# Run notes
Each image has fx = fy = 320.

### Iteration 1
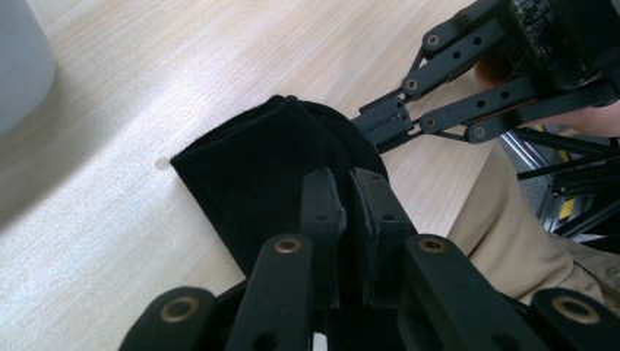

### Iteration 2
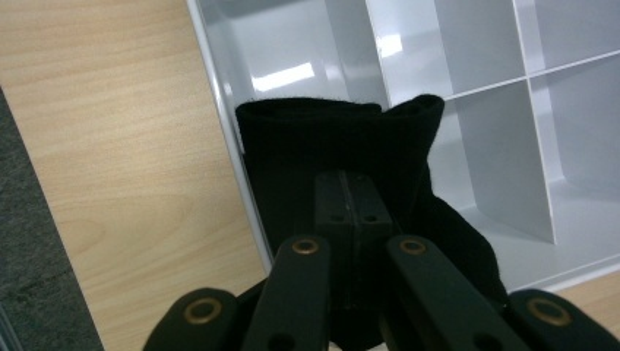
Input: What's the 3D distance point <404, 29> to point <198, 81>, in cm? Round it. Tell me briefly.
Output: Looks like 12 cm.
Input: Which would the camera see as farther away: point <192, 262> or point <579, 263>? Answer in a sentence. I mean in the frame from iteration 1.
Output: I think point <579, 263>.
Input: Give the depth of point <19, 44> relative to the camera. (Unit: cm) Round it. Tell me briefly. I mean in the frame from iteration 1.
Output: Somewhere near 10 cm.
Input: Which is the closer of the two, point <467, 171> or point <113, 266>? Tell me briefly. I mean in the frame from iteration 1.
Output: Looks like point <113, 266>.
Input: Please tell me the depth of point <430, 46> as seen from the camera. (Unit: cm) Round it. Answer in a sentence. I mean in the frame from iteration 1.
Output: That's 15 cm.
